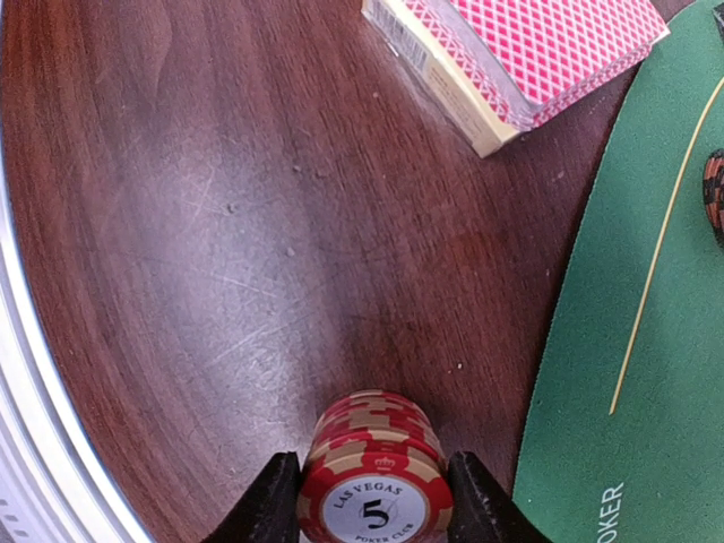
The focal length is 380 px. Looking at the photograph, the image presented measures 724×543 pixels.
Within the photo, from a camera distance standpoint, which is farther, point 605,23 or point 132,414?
point 132,414

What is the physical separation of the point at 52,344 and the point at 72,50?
122 mm

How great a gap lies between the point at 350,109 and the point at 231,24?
0.055 meters

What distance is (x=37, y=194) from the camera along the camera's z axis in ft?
0.368

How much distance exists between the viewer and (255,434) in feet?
0.388

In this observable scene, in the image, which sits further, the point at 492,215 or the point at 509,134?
the point at 492,215

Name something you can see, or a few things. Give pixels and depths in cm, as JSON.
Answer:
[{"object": "table", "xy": [204, 225], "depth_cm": 11.4}, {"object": "mat", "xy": [639, 372], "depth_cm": 11.5}, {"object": "cards", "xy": [554, 40], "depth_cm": 7.5}]

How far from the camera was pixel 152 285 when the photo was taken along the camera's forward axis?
11.5 centimetres

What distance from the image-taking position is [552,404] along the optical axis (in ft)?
0.380

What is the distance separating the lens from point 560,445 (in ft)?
0.384

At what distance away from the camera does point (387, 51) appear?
110 mm

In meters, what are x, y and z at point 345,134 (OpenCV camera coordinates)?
(-0.007, -0.041, 0.112)

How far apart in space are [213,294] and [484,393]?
9.3cm

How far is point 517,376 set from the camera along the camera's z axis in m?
0.117

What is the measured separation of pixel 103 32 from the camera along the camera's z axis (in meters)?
0.108

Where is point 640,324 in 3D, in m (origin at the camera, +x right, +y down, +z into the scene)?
(0.099, 0.020, 0.114)
